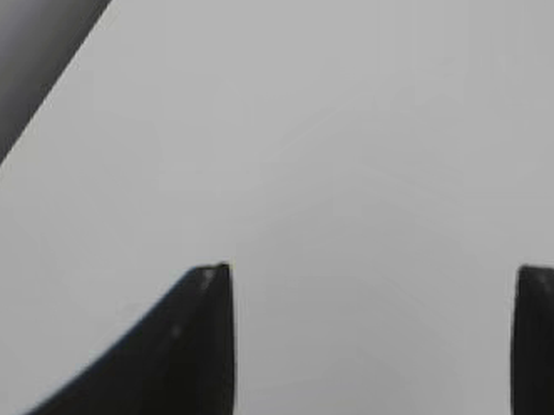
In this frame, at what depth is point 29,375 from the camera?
1.243ft

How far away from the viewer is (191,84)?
471 mm

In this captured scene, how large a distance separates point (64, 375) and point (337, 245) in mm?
134

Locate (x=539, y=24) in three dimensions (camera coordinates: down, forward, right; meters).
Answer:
(-0.113, 0.491, 0.163)

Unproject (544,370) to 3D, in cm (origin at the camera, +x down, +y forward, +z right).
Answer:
(2.0, 10.2, 3.3)

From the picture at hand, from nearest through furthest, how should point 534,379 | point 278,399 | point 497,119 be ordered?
point 534,379, point 278,399, point 497,119

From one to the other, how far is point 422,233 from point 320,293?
60 millimetres

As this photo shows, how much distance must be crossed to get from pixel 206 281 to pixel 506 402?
0.275 metres

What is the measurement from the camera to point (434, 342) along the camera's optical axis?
0.375 m

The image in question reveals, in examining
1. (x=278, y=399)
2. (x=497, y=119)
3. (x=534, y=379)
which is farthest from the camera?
(x=497, y=119)

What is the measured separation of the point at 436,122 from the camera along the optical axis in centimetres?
44.8

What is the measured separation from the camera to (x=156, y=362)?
0.093 m

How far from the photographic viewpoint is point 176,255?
40.8 cm

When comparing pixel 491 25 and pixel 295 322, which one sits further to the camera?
pixel 491 25

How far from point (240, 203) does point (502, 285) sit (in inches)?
5.36

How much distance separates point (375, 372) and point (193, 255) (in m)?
0.104

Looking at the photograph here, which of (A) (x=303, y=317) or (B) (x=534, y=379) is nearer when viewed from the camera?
(B) (x=534, y=379)

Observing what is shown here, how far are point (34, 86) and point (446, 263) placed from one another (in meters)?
0.274

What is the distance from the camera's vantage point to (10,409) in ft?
1.217

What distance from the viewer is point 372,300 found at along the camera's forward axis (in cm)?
38.9

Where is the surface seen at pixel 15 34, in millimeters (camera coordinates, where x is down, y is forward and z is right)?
(-100, 481, -148)

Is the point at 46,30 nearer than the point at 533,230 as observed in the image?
No

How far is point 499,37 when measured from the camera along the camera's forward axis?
485 millimetres
